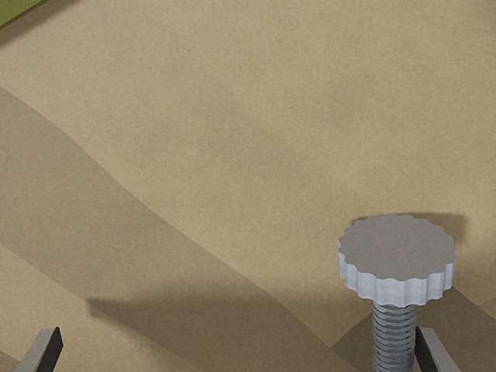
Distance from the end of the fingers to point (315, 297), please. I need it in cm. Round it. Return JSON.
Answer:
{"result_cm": 3}
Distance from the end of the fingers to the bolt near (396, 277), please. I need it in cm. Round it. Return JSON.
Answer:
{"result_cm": 5}
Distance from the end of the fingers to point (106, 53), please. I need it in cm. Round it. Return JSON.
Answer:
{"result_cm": 9}
